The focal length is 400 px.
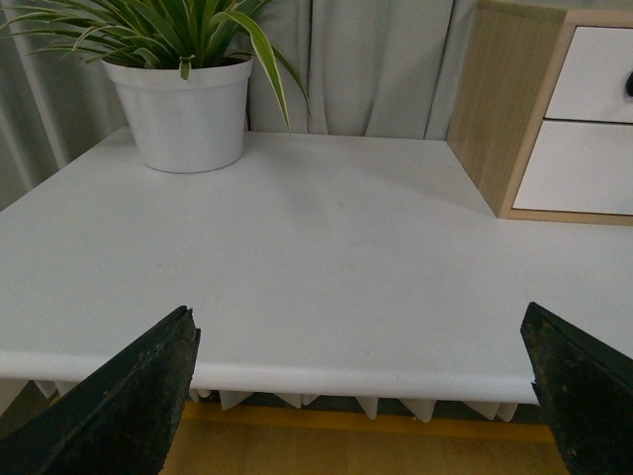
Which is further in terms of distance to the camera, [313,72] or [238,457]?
[238,457]

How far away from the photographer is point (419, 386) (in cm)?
27.3

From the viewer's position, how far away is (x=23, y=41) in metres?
0.534

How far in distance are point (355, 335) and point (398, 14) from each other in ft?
1.639

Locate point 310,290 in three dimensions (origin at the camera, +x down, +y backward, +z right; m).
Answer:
(0.041, -0.349, -0.006)

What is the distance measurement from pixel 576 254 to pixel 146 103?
1.693 ft

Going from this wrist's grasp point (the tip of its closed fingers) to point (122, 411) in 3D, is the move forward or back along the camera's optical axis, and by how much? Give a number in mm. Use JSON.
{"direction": "back", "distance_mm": 34}

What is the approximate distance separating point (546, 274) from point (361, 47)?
0.433 m

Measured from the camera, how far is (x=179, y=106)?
47.9 cm

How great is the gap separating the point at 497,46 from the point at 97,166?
0.554 m

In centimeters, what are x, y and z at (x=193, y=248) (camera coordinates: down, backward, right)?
(0.5, -39.7, -12.4)

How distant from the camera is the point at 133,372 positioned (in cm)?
7.2

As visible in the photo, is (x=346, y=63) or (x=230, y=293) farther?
(x=346, y=63)

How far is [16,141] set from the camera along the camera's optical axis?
0.606 m

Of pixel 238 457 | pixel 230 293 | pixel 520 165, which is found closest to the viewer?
pixel 230 293

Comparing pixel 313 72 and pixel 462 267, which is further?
pixel 313 72

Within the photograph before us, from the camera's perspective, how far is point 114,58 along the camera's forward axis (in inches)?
18.68

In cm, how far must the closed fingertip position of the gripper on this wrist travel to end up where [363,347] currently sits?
20.5

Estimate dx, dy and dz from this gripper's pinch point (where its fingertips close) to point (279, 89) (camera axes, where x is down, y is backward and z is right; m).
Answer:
(-0.129, -0.180, -0.037)

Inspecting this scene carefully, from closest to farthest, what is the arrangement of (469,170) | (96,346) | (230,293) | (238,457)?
(96,346)
(230,293)
(469,170)
(238,457)

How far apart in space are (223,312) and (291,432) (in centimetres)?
90.8

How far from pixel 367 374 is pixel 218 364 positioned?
10.5 cm

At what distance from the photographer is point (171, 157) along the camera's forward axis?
52.5 cm

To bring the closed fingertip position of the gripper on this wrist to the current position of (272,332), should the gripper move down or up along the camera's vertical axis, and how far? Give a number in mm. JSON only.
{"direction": "down", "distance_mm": 50}

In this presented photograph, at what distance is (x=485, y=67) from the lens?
20.48 inches

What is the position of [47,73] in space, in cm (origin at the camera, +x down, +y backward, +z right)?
(-25.5, -58.8, -40.4)

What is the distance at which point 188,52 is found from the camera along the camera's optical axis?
1.555 feet
